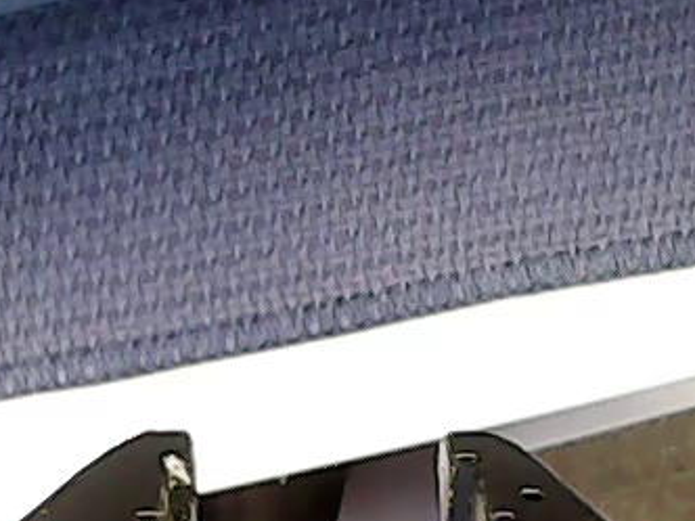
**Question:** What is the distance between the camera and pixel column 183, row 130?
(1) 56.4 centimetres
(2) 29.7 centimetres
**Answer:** (2) 29.7 centimetres

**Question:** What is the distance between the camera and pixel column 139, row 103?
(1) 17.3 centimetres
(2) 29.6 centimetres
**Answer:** (2) 29.6 centimetres

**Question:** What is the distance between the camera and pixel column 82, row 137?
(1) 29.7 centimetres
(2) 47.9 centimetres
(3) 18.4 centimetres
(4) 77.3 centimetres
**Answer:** (1) 29.7 centimetres

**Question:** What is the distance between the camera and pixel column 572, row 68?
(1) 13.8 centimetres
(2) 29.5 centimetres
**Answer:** (2) 29.5 centimetres

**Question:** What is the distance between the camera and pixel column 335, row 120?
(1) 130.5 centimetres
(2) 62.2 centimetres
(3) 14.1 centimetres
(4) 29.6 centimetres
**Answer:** (4) 29.6 centimetres

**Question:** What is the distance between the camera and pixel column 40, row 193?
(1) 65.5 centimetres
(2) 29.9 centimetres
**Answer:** (2) 29.9 centimetres

